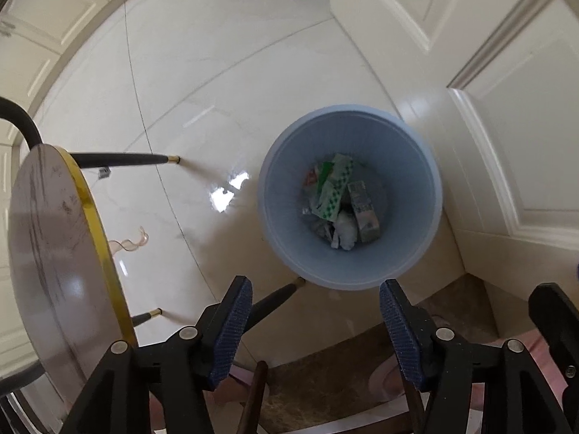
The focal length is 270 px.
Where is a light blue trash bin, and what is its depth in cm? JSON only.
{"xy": [378, 140], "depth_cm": 41.6}
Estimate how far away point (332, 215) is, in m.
0.56
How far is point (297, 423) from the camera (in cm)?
63.6
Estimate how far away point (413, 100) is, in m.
0.48
